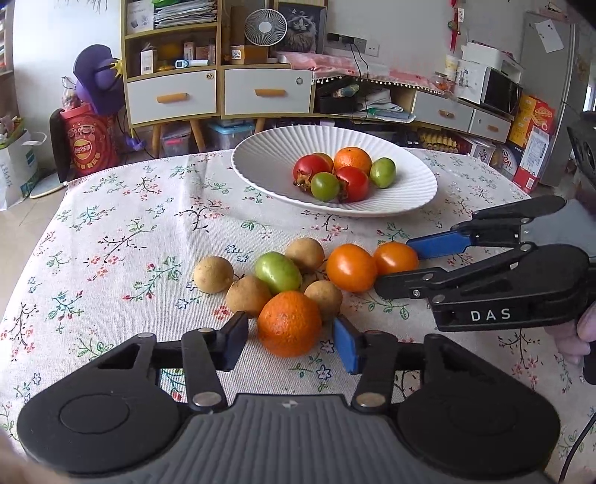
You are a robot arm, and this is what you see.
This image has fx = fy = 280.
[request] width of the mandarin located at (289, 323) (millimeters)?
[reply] 34 millimeters
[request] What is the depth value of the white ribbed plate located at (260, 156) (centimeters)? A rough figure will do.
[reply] 28 centimeters
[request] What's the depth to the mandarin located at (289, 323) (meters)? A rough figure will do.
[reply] 0.14 meters
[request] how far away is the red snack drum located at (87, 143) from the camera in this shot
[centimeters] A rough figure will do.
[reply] 88 centimeters
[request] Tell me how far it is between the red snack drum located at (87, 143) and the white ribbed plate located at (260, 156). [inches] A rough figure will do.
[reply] 43 inches
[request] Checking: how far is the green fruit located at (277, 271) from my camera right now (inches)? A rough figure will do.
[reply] 7 inches
